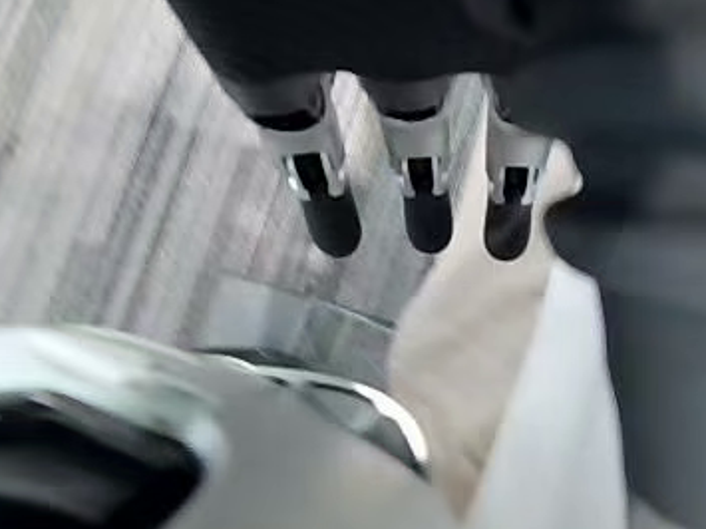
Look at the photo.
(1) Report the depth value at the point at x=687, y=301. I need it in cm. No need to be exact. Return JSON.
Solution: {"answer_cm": 6}
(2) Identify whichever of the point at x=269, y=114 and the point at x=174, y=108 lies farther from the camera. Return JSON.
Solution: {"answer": "point at x=174, y=108"}
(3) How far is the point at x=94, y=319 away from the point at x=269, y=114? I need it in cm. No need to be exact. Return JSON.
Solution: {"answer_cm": 53}
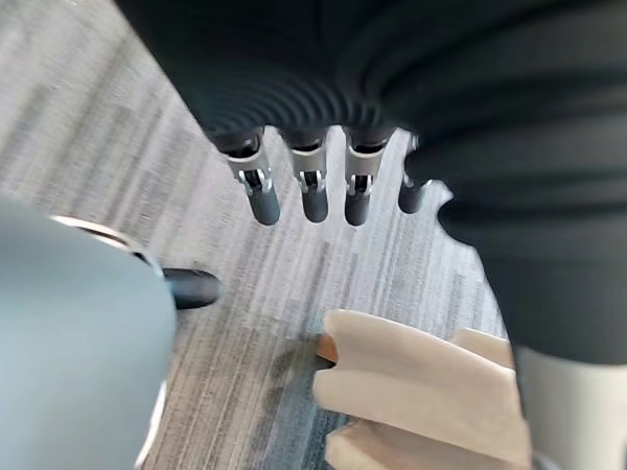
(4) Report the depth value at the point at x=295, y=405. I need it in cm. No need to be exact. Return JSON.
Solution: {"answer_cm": 55}
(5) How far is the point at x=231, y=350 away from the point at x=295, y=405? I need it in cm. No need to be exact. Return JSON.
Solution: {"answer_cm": 15}
